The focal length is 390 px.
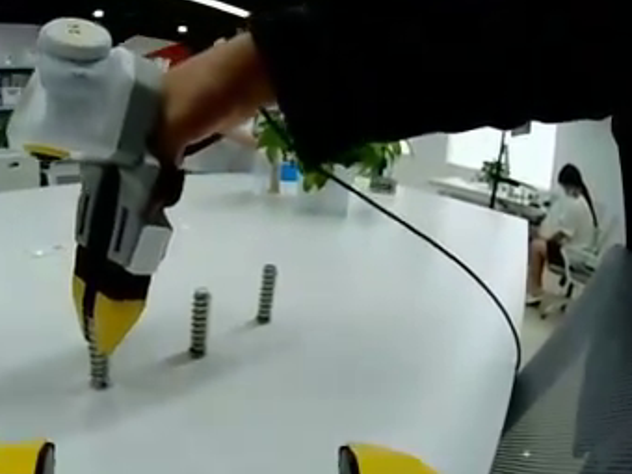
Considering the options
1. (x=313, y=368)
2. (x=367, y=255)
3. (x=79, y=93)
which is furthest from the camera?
(x=367, y=255)

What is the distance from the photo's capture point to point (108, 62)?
159mm

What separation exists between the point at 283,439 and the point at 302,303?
0.713ft

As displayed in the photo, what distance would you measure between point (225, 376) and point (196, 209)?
0.627m

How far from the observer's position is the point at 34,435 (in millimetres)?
169

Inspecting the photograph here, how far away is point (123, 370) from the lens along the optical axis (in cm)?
25.7

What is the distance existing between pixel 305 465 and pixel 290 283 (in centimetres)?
29.9

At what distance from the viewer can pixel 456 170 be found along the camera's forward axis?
4661mm

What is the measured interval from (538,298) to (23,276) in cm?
350.5

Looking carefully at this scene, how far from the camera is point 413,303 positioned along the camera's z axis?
0.492 meters

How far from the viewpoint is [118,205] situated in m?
0.205

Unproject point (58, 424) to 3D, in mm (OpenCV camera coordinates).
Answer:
(-154, 119, 185)

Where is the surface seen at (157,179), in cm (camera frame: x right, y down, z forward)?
(-8.3, -3.2, 19.6)

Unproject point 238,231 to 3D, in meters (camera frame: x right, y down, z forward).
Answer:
(-0.139, -0.010, 0.704)

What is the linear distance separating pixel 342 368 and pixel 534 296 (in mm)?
3301

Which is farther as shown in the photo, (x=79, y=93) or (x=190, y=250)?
(x=190, y=250)

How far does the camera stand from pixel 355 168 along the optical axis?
982mm

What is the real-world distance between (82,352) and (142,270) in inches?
5.12

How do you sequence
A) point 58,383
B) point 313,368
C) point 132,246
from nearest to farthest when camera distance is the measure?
1. point 132,246
2. point 58,383
3. point 313,368

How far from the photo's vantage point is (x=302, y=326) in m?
0.389

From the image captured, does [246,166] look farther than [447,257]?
Yes

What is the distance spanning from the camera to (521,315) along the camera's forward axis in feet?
1.697

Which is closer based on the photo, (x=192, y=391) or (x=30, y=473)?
(x=30, y=473)
